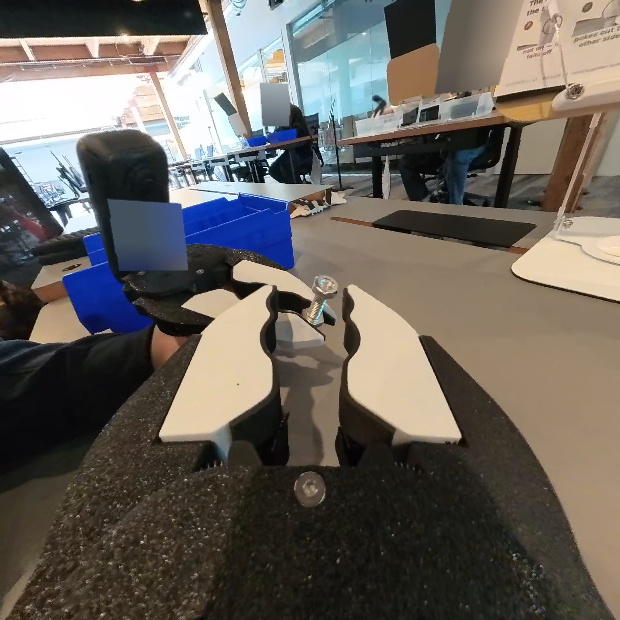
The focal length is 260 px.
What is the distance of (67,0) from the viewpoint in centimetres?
316.8

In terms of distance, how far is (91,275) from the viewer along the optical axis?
0.276 metres

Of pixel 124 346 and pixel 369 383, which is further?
pixel 124 346

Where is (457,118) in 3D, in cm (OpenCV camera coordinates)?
(83.2, -108.4, 147.1)

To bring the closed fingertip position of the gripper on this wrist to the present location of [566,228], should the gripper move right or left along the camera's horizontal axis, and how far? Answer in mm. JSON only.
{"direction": "right", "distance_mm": 341}

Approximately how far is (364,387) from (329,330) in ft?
0.690

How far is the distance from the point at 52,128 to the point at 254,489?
284.81 inches

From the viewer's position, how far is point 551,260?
0.313 meters

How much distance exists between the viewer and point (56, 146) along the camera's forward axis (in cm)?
453.0

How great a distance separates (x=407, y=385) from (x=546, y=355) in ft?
0.698

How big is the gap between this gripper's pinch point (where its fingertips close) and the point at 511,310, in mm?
232

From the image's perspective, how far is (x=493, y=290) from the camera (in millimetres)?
290

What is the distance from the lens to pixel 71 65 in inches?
180.37

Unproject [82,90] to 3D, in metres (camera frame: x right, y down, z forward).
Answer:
(-4.139, -3.992, 4.732)

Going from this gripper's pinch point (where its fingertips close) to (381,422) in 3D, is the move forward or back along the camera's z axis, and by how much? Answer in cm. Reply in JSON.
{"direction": "back", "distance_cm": 7.8}

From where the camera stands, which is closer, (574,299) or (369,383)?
(369,383)

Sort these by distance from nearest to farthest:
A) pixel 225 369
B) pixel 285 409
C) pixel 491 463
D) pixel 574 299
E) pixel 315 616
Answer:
pixel 315 616, pixel 491 463, pixel 225 369, pixel 285 409, pixel 574 299

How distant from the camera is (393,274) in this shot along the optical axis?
0.355m

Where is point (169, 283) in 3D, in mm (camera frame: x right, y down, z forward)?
(-96, -19, 179)

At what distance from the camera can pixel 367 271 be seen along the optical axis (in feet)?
1.233

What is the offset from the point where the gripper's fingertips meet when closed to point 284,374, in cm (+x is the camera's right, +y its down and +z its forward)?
(-2.4, 7.1, 9.9)

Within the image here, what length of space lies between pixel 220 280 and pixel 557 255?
39.2cm

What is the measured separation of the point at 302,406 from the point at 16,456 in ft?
0.793

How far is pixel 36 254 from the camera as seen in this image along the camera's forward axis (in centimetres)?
61.0

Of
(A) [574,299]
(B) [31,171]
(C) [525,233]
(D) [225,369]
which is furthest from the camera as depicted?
(B) [31,171]

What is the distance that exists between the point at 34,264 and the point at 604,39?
1.583 meters
